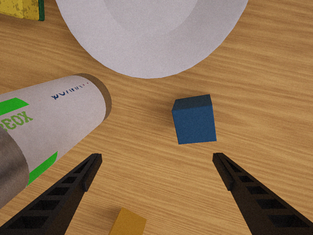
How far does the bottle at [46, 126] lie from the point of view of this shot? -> ~11.4 cm
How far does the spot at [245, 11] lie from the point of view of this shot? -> ~14.2 cm
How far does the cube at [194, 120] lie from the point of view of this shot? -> ~15.1 cm
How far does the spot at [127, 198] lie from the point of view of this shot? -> ~25.6 cm
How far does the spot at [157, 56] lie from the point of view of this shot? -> ~15.8 cm
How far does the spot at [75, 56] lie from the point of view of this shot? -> ~18.8 cm
